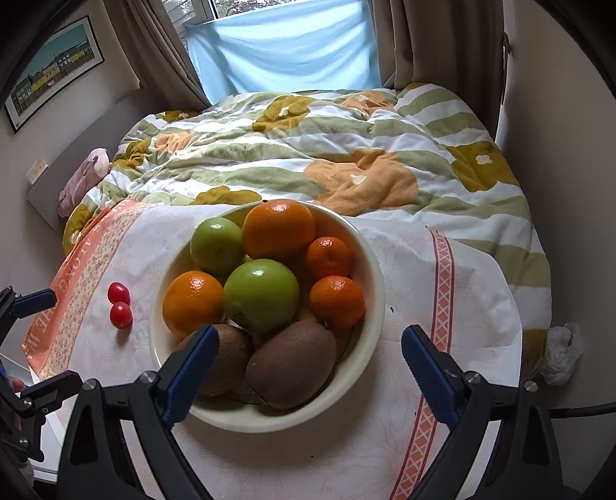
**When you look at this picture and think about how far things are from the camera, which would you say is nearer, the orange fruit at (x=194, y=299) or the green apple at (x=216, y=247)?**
The orange fruit

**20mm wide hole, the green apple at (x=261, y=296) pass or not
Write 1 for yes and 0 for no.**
0

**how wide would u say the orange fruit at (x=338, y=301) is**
36mm

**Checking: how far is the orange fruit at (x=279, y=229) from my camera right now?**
171mm

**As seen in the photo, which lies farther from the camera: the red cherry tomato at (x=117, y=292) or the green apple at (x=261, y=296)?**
The red cherry tomato

